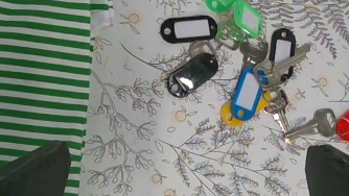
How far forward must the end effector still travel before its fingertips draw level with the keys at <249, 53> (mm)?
The keys at <249, 53>: 177 mm.

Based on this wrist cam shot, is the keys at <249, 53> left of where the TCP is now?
No

